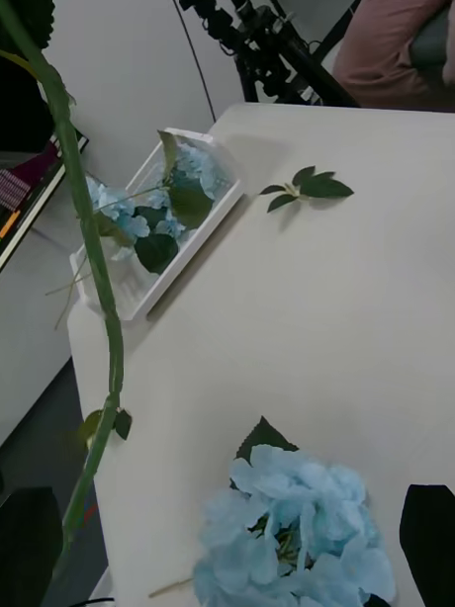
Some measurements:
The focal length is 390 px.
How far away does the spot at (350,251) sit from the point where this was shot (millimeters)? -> 488 mm
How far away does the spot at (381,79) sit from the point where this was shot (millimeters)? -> 981 mm
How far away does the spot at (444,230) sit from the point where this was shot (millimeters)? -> 414 mm
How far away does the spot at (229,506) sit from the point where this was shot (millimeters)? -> 287 mm
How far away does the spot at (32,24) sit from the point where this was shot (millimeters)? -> 115 mm
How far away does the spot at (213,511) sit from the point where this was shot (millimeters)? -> 291 mm
